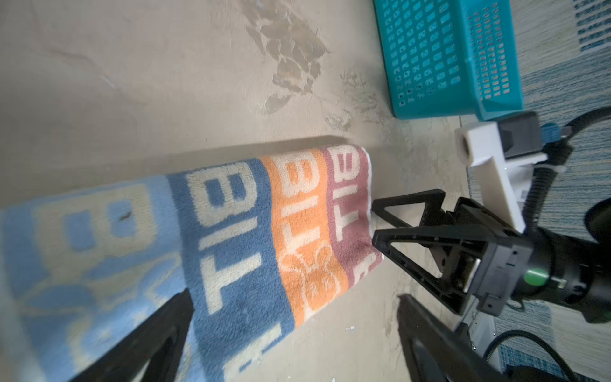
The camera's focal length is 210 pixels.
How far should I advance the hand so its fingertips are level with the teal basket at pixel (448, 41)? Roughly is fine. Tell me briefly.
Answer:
Roughly 206 mm ahead of the tips.
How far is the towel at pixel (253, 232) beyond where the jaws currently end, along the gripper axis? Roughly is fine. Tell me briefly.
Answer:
Something like 65 mm.
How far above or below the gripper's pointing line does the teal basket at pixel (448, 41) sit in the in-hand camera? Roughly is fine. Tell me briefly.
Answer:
Target offset 113 mm up.
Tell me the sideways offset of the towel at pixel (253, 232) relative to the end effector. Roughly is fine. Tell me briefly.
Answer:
28 mm left to line up with the towel at pixel (253, 232).
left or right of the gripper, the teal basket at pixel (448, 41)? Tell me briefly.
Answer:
Looks like right.
